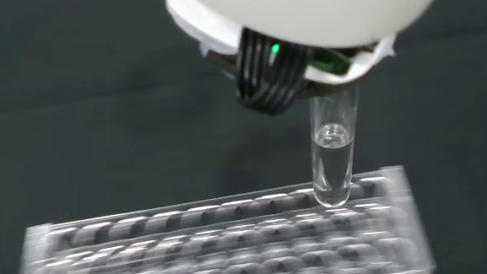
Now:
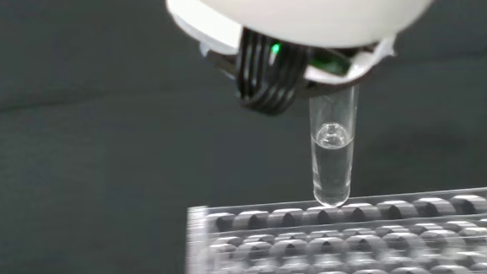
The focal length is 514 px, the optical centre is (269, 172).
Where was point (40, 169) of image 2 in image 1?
out of view
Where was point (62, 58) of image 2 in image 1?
out of view
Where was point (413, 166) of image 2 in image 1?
[291, 160]
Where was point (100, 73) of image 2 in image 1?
out of view
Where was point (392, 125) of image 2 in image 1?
[271, 121]
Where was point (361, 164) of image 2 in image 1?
[242, 162]
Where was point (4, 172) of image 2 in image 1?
out of view
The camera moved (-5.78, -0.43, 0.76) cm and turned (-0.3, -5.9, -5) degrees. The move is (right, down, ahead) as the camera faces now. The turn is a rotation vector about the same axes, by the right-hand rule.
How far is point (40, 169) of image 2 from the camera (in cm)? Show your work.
Match in image 1: out of view, so can't triangulate
Depth ≈ 49.4 cm
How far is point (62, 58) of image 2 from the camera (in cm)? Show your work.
Match in image 1: out of view, so can't triangulate
Depth ≈ 58.7 cm
